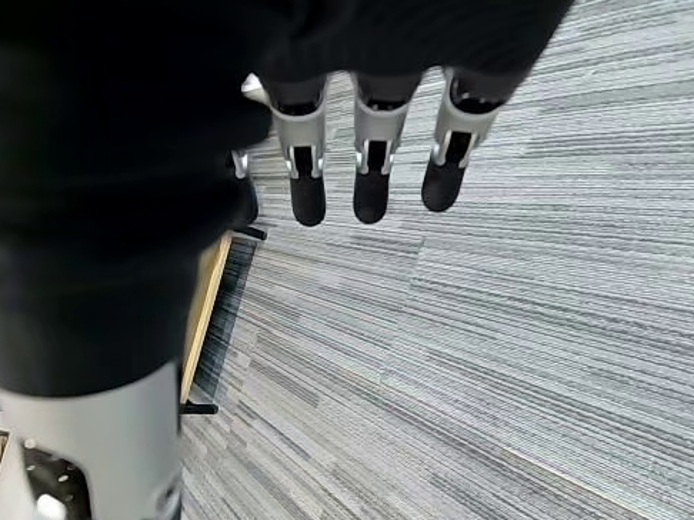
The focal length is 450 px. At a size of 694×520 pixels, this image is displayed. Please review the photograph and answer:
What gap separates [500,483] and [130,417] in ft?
2.29

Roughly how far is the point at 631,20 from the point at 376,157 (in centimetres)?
73.2

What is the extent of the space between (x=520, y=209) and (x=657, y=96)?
206 millimetres

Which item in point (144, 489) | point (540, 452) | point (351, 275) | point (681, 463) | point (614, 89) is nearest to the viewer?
point (144, 489)

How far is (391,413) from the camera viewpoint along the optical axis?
795 mm

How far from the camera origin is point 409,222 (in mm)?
898

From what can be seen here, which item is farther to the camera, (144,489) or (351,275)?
(351,275)

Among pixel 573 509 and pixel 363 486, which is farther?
pixel 363 486

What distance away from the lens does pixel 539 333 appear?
67.0cm

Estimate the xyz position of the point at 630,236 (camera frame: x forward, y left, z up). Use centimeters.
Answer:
(63.2, -35.7, 2.6)

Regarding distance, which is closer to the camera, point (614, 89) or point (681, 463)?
point (681, 463)

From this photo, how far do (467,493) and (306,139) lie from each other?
672 millimetres

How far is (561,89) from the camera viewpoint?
2.496ft

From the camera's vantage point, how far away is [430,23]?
0.07 meters

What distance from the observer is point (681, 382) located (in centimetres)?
54.6

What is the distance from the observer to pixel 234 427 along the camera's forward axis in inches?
43.55

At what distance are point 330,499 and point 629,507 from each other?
0.49m

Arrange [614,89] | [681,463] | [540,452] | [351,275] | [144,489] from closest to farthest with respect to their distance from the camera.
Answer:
1. [144,489]
2. [681,463]
3. [540,452]
4. [614,89]
5. [351,275]

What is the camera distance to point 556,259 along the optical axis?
68.7 cm

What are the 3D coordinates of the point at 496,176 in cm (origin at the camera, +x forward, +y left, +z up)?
(79.4, -24.1, 13.2)

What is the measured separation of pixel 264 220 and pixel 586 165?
2.618 ft

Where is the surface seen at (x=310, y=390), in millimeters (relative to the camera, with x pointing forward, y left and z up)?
(952, 76, -287)

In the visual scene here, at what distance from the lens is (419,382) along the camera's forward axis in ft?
2.55
